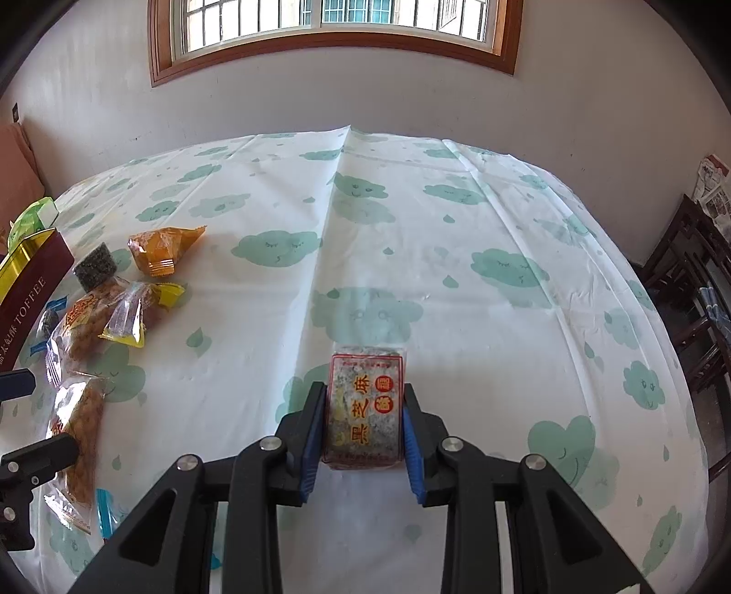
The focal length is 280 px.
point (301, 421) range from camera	90 millimeters
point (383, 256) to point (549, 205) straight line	279 millimeters
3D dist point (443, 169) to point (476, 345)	273 millimeters
